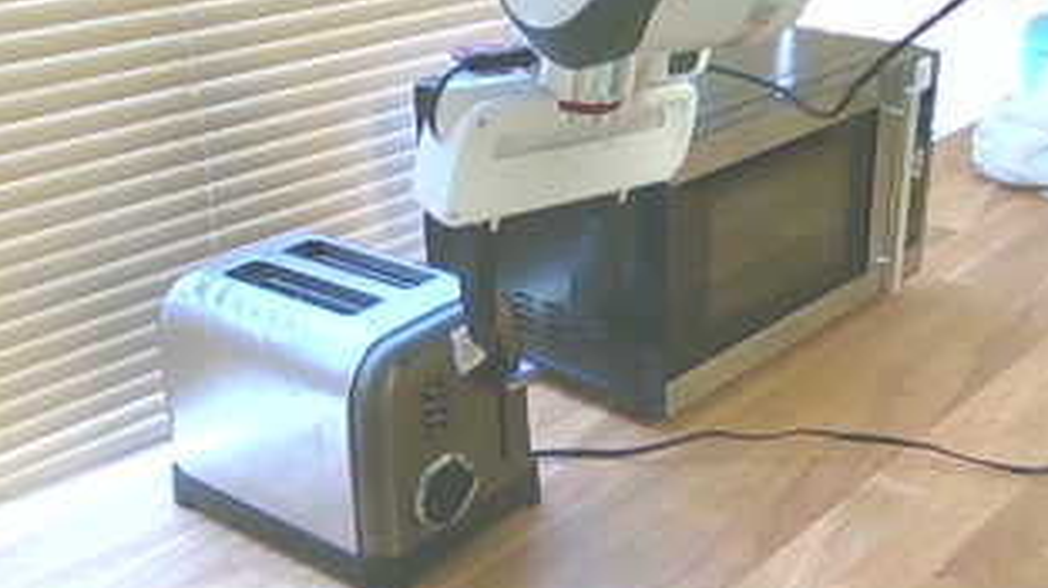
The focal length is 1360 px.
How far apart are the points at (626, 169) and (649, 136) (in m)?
0.026
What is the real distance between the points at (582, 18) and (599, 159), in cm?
21.8
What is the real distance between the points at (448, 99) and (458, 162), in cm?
3.5
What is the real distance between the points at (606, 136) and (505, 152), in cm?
8.0
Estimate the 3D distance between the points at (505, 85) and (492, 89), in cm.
1.1
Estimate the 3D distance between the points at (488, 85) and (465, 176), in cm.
5.2
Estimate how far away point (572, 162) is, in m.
0.816
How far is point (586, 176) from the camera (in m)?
0.831
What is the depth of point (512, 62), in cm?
75.8
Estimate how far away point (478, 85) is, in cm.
75.1
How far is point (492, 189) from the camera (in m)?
0.779
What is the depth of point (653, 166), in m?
0.872
